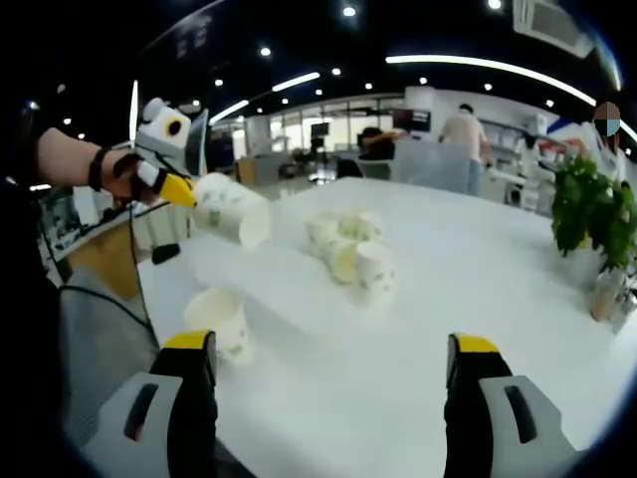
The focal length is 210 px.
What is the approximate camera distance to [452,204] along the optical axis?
2.482 feet

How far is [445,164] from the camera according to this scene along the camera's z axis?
0.965 meters

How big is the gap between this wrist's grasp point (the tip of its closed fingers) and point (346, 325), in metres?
0.159

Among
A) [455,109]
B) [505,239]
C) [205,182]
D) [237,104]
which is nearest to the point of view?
[205,182]

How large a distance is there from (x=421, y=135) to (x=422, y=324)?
10.532ft

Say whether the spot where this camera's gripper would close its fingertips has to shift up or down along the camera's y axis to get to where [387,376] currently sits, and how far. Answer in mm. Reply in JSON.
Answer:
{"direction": "down", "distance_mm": 96}

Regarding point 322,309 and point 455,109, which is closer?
point 322,309

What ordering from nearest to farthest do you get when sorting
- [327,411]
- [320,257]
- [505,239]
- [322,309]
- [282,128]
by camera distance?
1. [327,411]
2. [322,309]
3. [320,257]
4. [505,239]
5. [282,128]

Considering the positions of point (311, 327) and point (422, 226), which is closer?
point (311, 327)

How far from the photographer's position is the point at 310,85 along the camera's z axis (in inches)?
176.46

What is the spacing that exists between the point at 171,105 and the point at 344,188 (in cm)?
535.8

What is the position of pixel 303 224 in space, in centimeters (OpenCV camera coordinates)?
(-7.5, -5.3, 61.3)

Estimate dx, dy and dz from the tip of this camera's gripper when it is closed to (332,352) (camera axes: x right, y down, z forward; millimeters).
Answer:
(-6, 79, 109)

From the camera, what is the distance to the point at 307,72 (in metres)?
3.560

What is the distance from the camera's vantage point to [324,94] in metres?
4.914

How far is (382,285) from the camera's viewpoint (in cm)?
29.1

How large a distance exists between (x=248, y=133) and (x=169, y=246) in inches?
235.14

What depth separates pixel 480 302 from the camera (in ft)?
0.911

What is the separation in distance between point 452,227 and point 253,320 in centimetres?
57.2

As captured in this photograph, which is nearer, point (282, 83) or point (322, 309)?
point (322, 309)

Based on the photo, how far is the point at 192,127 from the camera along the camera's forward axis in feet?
1.960

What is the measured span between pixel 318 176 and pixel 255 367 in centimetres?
515.8

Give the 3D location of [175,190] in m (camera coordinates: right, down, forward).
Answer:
(-0.163, -0.055, 0.177)

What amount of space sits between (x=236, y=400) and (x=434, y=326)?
27.1cm

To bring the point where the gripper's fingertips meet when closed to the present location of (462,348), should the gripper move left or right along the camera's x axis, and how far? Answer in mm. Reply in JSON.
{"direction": "right", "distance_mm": 53}

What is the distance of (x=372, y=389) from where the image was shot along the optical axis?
0.605 feet

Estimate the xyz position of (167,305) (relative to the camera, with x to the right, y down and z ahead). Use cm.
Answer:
(-30.5, 11.8, 30.2)
